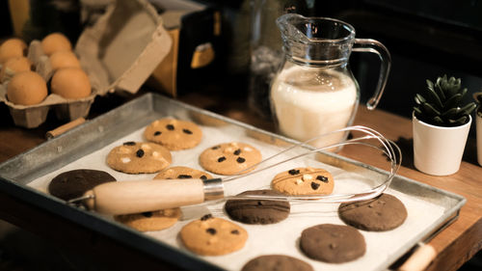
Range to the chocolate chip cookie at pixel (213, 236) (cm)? I'd say 80.8 centimetres.
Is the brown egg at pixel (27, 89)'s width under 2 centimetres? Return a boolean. False
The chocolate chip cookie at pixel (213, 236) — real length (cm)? I'd say 6.4 centimetres.
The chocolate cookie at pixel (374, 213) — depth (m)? I'd say 0.844 metres.
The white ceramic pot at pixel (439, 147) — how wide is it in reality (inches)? Best guess: 2.2 inches.
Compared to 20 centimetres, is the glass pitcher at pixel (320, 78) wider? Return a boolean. False
